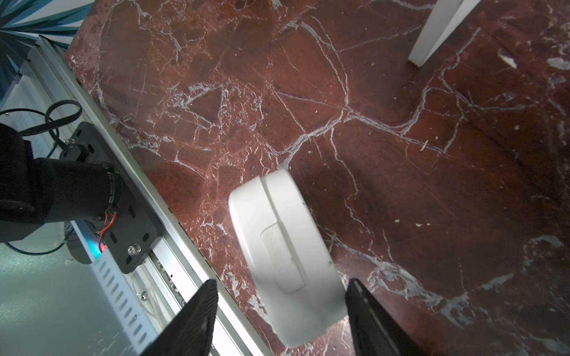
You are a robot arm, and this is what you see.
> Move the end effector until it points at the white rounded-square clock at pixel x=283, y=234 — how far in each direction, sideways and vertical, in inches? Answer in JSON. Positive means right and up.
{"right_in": 0.0, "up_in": 0.8}
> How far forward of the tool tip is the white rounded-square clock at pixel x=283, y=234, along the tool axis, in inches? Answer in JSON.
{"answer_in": 0.5}
